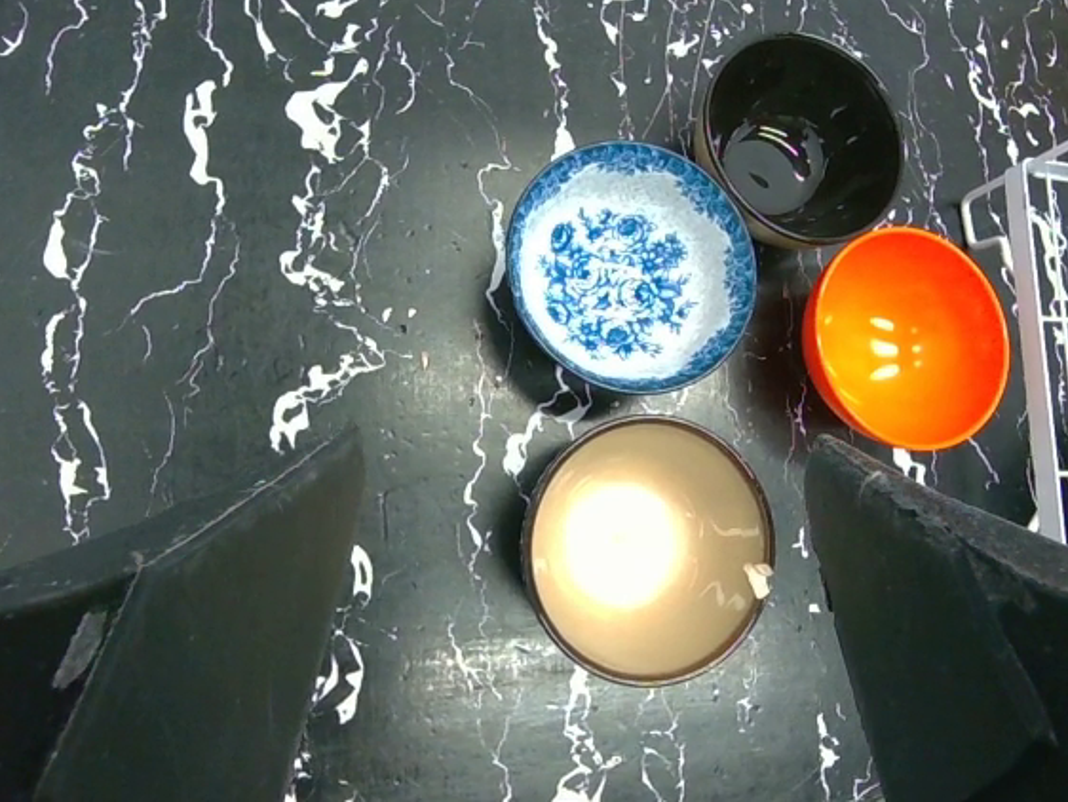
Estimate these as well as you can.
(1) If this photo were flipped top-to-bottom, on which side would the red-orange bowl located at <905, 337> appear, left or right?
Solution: right
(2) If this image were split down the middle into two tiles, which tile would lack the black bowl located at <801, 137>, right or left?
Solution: left
